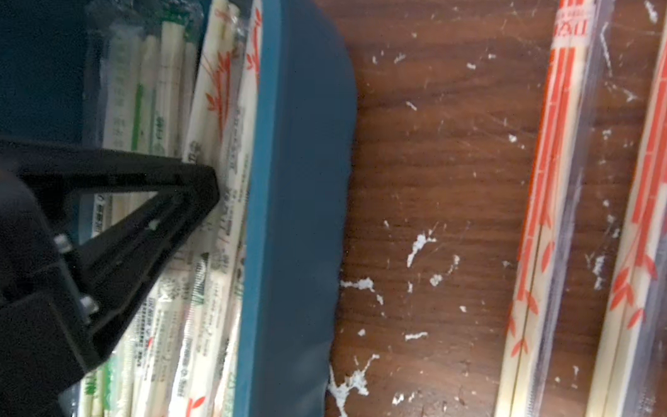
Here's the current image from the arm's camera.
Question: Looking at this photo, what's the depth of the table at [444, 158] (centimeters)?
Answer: ~17.0cm.

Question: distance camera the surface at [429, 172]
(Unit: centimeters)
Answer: ~17.2cm.

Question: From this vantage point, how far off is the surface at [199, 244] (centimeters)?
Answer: ~20.4cm.

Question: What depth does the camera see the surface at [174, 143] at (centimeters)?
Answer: ~21.9cm.

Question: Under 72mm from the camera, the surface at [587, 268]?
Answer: No.

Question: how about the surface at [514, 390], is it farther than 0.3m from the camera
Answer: No.

